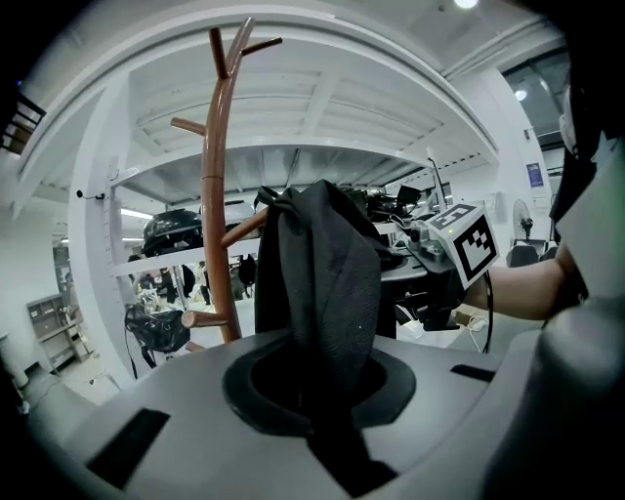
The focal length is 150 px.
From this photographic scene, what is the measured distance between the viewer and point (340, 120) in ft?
5.100

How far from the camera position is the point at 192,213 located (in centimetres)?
65.8

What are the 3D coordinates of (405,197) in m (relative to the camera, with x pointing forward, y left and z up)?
(0.700, -0.510, 0.288)

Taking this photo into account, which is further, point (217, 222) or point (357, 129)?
point (357, 129)

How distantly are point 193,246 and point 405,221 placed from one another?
1090mm

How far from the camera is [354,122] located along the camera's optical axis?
1594 millimetres

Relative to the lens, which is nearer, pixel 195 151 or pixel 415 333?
pixel 195 151

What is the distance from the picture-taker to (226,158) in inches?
22.39

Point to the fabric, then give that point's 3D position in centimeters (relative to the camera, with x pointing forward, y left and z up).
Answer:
(328, 283), at (8.2, -1.0, -1.9)

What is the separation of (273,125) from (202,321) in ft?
7.300

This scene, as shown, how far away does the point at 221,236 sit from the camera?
0.181m

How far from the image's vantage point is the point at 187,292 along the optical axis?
93.8 cm

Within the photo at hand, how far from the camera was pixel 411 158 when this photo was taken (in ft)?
2.442

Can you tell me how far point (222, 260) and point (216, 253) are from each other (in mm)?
12

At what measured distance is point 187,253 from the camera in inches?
18.15

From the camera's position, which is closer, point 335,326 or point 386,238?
point 335,326

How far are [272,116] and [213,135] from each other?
6.263ft

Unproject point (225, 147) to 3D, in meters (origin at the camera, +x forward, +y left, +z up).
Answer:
(0.171, 0.126, 0.150)
